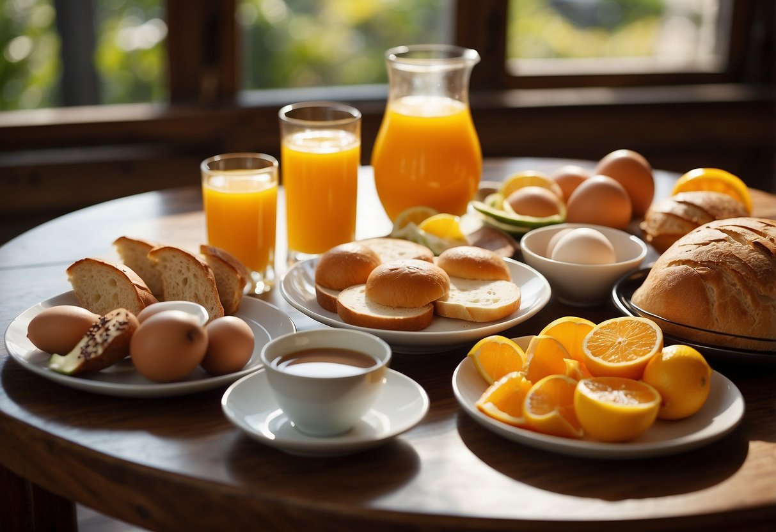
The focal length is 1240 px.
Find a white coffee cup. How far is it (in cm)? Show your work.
Position in the image: (326, 377)
Edge pixels: (270, 383), (386, 371)
Apparent size = √((386 − 270)² + (383 − 371)²) = 117 px
Real size ≈ 8.4 cm
Distance from the camera = focal length × real size / apparent size = 1240 × 8.4 / 117 = 89.0 cm
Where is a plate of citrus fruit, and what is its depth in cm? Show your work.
Position in the image: (597, 391)
Edge pixels: (452, 377), (743, 403)
Apparent size = √((743 − 452)² + (403 − 377)²) = 292 px
Real size ≈ 21.7 cm
Distance from the camera = focal length × real size / apparent size = 1240 × 21.7 / 292 = 92.2 cm
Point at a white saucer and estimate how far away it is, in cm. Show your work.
Position in the image: (285, 437)
Edge pixels: (226, 415), (425, 414)
Apparent size = √((425 − 226)² + (415 − 414)²) = 199 px
Real size ≈ 14.5 cm
Distance from the camera = focal length × real size / apparent size = 1240 × 14.5 / 199 = 90.4 cm
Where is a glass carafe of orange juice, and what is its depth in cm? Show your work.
Position in the image: (427, 131)
Edge pixels: (423, 204), (432, 44)
Apparent size = √((432 − 423)² + (204 − 44)²) = 160 px
Real size ≈ 17.9 cm
Distance from the camera = focal length × real size / apparent size = 1240 × 17.9 / 160 = 138.7 cm
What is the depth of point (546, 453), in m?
0.893
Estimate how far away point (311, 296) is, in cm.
114.0
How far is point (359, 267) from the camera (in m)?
1.130
